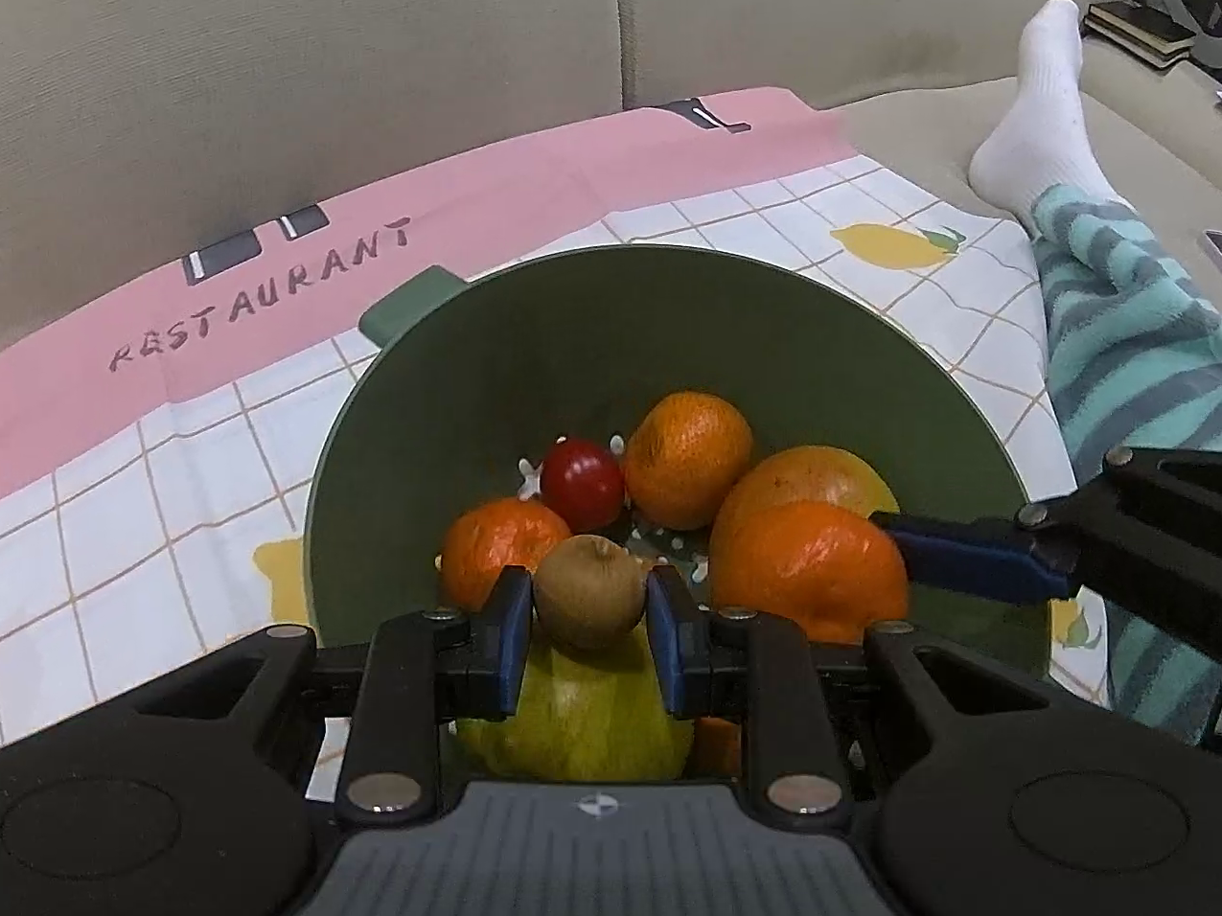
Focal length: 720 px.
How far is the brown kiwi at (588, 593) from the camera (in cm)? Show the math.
Real span ≈ 2.5 cm
Endpoints: (558, 646), (617, 545)
Span in pixels = √((617 − 558)² + (646 − 545)²) = 117 px
Distance from the camera = focal length × real span / span in pixels = 720 × 2.5 / 117 = 15.4 cm
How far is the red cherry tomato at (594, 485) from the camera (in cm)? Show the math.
Real span ≈ 2.9 cm
Endpoints: (541, 485), (626, 485)
Span in pixels = 626 − 541 = 85 px
Distance from the camera = focal length × real span / span in pixels = 720 × 2.9 / 85 = 24.6 cm
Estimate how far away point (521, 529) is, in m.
0.209
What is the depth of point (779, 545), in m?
0.153
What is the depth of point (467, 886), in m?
0.049
